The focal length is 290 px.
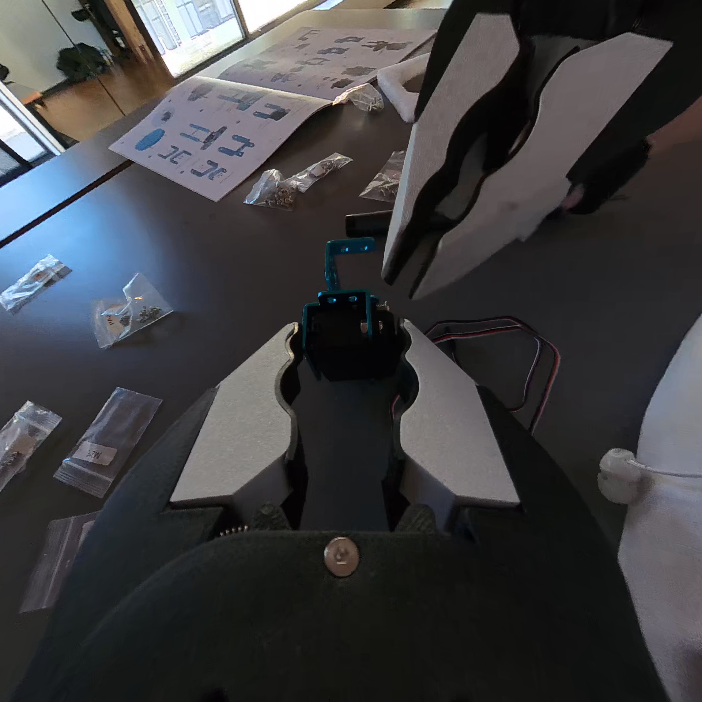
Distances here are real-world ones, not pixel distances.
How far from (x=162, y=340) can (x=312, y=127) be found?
0.299 metres

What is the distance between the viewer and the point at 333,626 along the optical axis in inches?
1.68

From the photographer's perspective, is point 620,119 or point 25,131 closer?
point 620,119

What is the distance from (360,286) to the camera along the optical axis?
0.703 feet

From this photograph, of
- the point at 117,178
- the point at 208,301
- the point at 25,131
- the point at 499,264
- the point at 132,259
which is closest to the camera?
the point at 499,264

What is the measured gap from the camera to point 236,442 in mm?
75

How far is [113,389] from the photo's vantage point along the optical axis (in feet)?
0.684

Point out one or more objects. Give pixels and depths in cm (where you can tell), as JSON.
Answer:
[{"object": "black servo", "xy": [351, 347], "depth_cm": 13.2}, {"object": "cord toggle", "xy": [617, 480]}, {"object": "blue metal bracket", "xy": [330, 264], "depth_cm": 15.0}, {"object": "open instruction booklet", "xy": [265, 102], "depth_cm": 37.1}, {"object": "dark table", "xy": [227, 265], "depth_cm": 25.2}]

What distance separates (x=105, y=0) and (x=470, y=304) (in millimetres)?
6290

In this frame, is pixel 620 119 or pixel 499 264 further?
pixel 499 264

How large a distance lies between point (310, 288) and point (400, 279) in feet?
0.219

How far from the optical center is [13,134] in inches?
87.56

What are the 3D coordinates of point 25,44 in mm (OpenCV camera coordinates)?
(-4060, -3819, 3669)

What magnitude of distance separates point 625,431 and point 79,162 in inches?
26.26

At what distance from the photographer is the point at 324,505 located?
148 millimetres

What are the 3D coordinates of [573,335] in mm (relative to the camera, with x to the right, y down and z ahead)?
(126, -9, 167)

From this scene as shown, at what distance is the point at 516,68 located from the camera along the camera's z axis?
105 mm

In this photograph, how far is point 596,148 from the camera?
0.305ft
